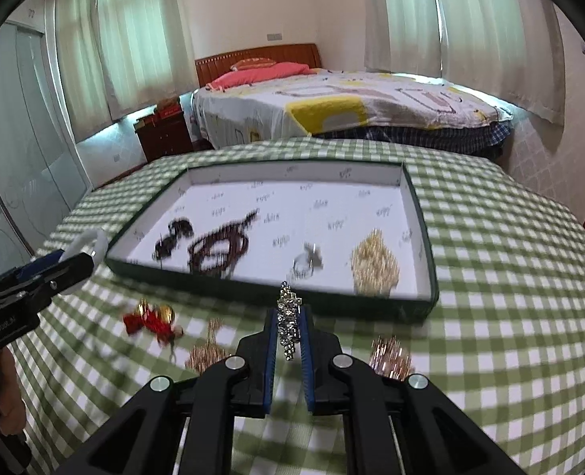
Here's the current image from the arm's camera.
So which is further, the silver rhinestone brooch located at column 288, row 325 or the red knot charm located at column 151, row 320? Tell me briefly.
The red knot charm is deeper.
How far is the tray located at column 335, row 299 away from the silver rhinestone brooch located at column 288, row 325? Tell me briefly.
Approximately 2.0 in.
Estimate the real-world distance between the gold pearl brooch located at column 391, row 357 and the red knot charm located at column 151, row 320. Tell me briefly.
Looks like 7.4 in.
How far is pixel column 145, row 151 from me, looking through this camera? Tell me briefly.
I'd say 70.2 in.
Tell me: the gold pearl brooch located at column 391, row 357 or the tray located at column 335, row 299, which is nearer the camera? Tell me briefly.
The gold pearl brooch sits closer.
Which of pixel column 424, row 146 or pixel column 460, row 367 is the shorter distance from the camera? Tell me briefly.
Looks like pixel column 460, row 367.
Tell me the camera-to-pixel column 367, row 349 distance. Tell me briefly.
Estimated at 5.9 in.
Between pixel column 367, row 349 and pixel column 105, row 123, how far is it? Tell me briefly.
Somewhere around 101.1 in.
